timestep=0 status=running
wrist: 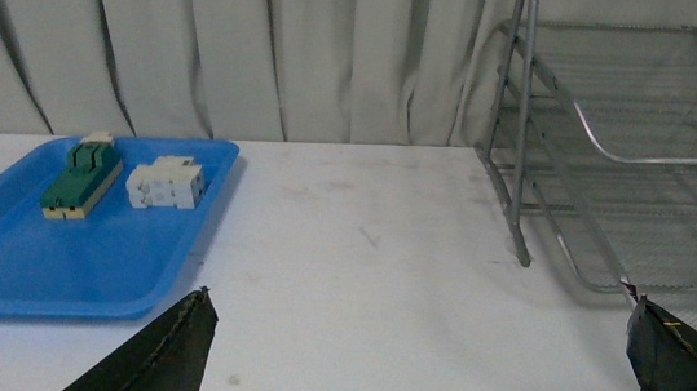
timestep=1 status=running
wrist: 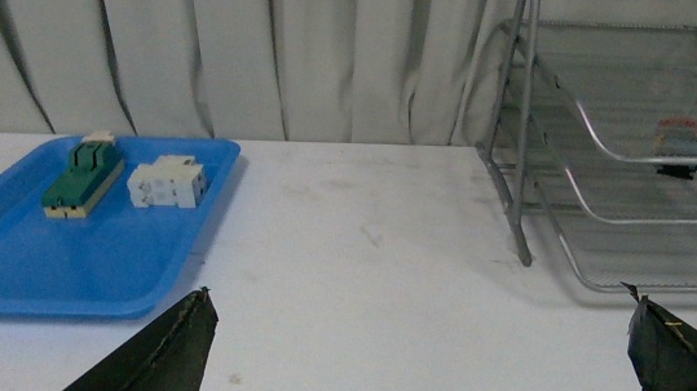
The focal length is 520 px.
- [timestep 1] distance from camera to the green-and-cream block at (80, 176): 23 inches
